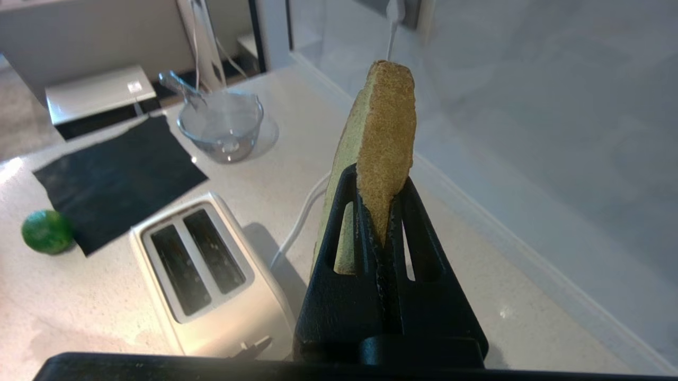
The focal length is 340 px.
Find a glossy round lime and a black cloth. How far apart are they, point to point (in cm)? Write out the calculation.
Glossy round lime: at (46, 230), depth: about 56.7 cm
Black cloth: at (116, 177), depth: about 71.4 cm
Offset across the image: about 9.9 cm
Depth offset = 71.4 - 56.7 = 14.7 cm
Distance = sqrt(offset across the image^2 + depth offset^2) = sqrt(9.9^2 + 14.7^2) = 17.7 cm
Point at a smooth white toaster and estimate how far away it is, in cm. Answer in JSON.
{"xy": [203, 275], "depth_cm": 40.5}
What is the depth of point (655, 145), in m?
0.368
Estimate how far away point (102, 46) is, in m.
1.926
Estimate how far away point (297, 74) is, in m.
0.984
